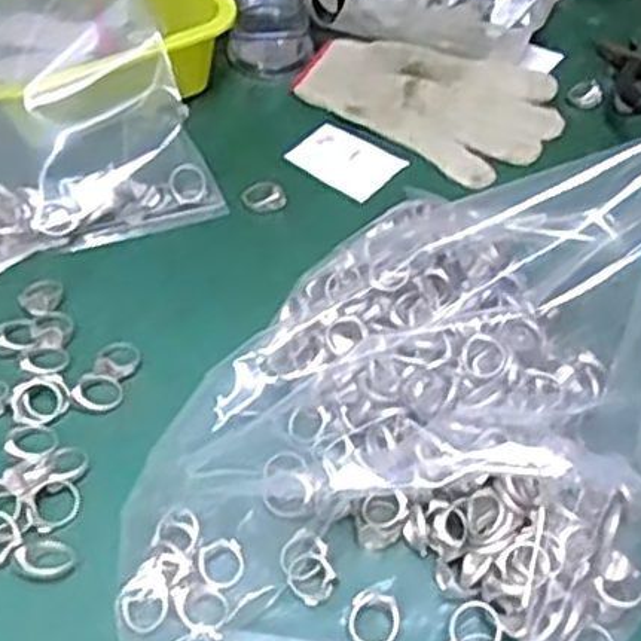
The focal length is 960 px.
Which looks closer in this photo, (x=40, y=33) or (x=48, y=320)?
(x=48, y=320)

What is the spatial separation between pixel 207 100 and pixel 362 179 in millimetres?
151

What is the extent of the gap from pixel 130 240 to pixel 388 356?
0.714ft

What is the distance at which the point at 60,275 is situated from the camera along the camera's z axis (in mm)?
620

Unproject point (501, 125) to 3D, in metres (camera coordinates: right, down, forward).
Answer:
(0.136, -0.146, 0.707)

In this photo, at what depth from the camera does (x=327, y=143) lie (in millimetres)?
712

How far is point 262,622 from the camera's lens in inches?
18.30

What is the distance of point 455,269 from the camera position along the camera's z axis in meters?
0.569

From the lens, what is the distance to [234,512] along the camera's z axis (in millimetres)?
495

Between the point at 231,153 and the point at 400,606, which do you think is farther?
the point at 231,153

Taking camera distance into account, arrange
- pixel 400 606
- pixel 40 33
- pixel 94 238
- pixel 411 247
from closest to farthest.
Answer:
pixel 400 606, pixel 411 247, pixel 94 238, pixel 40 33

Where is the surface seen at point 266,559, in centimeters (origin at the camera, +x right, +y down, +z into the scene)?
(-2.6, 11.9, 48.2)

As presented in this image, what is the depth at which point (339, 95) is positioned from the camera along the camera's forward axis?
73.6cm

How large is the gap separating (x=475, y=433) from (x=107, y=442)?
0.652 feet

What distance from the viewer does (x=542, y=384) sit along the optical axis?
0.525 metres

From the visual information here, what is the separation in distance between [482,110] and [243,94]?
0.186 meters

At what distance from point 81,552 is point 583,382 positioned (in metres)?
0.275

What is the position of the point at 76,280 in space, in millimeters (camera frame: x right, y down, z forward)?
(-152, -25, 619)

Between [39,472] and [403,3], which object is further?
[403,3]

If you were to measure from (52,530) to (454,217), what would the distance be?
283mm

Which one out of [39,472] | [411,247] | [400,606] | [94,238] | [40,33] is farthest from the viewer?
[40,33]

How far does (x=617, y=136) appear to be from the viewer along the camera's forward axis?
70.9 cm

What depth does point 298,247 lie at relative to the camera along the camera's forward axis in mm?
642
